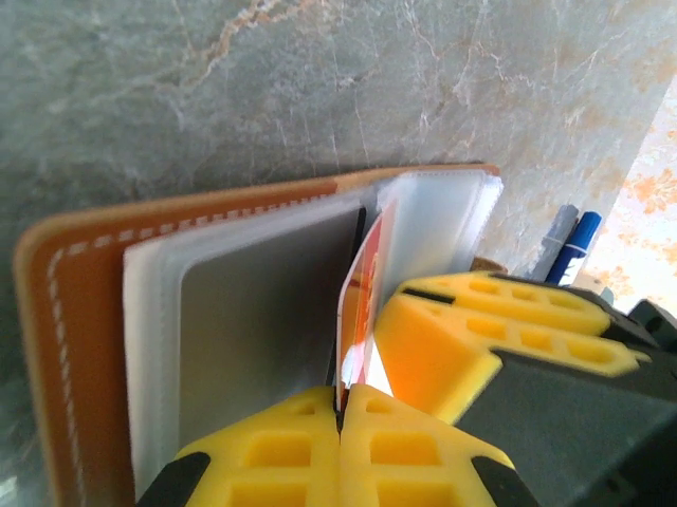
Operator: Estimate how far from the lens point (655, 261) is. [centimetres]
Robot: Roughly 55 cm.
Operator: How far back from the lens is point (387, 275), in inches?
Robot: Maybe 5 in.
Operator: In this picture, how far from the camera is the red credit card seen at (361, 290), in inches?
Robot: It's about 4 in away.
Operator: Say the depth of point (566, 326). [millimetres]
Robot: Depth: 119 mm.
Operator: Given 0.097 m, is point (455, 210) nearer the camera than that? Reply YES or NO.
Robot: NO
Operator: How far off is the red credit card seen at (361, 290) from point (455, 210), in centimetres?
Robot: Estimated: 6 cm.
